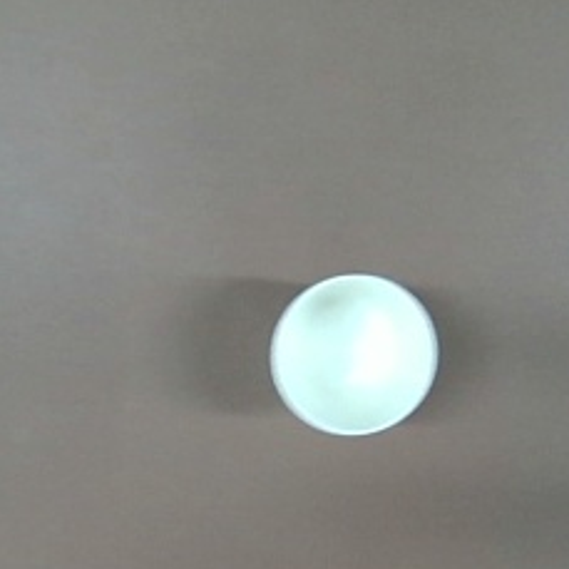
To grasp the white cup, the gripper must open about 79 mm.
